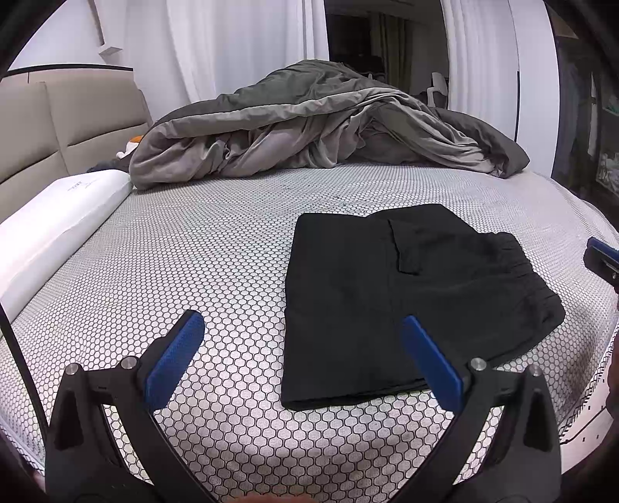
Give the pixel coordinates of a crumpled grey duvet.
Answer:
[317, 128]

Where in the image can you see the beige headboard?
(66, 128)

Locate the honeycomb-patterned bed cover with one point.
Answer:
(213, 263)

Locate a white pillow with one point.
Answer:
[58, 221]

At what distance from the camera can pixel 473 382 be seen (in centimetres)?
5.9

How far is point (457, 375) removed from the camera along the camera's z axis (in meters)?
0.064
